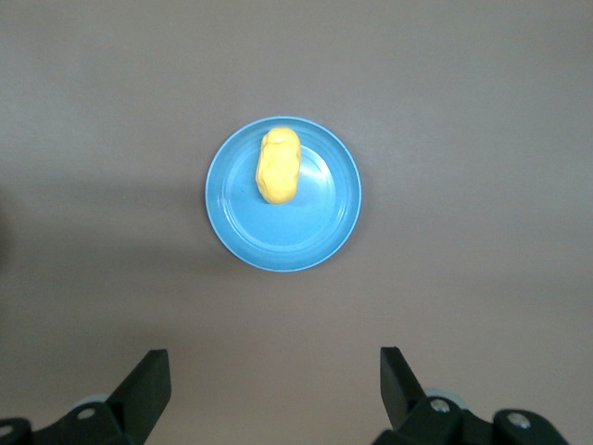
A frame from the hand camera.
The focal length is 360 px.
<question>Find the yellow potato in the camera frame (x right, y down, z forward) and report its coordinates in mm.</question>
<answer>-22, -66, 414</answer>
